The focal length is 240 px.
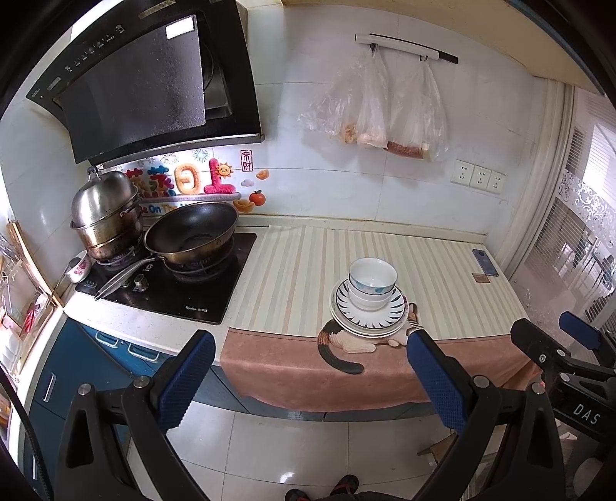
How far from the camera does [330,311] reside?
0.54 metres

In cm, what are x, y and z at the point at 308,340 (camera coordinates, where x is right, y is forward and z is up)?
(-0.1, 51.2, -17.6)

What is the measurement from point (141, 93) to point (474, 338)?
1089 millimetres

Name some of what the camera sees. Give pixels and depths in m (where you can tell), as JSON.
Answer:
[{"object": "black wok", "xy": [192, 231], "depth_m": 0.704}, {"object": "steel pot", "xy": [105, 215]}]

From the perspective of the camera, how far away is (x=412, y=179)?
2.319 ft

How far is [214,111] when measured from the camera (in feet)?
1.75

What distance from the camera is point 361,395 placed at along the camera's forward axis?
50.2cm

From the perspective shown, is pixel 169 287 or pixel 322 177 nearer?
pixel 169 287

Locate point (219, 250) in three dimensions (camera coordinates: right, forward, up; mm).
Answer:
(-247, 614, 31)

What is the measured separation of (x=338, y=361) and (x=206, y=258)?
16.76 inches

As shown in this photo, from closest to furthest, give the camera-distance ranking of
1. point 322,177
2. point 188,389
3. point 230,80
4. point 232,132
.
point 188,389
point 230,80
point 232,132
point 322,177

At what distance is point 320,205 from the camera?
2.684ft

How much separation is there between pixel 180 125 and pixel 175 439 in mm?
1344

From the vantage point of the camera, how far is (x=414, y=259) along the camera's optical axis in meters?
0.74

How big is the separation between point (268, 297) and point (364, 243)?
0.38 meters

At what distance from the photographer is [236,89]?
457 millimetres

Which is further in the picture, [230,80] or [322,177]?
[322,177]

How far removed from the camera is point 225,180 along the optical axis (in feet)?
2.52
